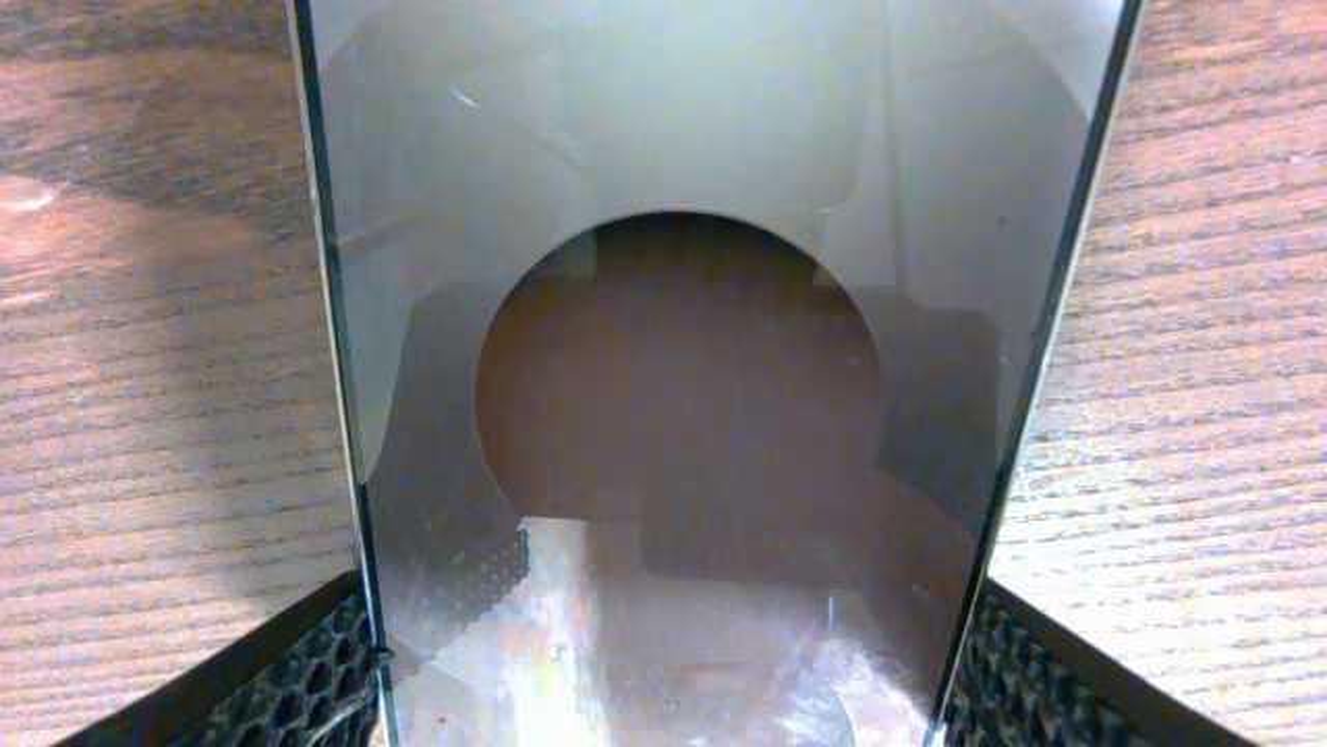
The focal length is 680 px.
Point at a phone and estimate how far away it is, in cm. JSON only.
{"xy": [701, 216], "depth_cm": 7.3}
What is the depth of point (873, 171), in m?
0.07
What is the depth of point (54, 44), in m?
0.07
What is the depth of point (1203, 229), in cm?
7.7
